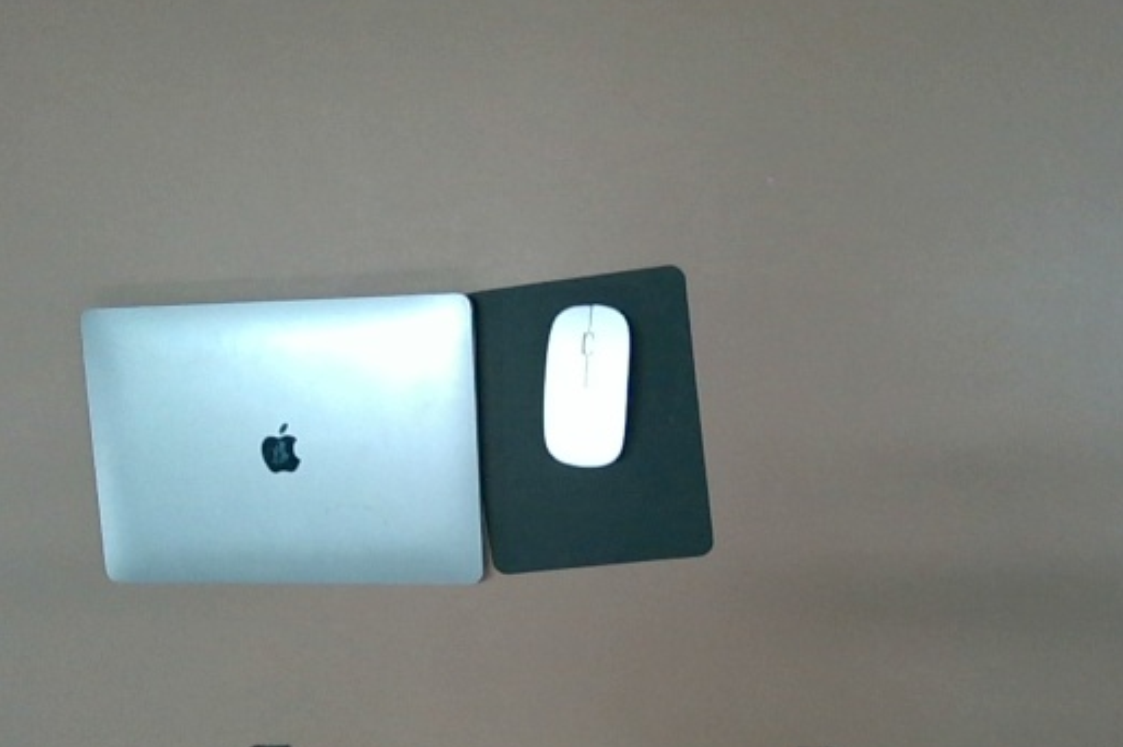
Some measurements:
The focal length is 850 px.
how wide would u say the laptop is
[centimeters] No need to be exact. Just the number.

21

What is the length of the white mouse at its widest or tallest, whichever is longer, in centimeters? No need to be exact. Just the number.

11

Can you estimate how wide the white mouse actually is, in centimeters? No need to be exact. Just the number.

6

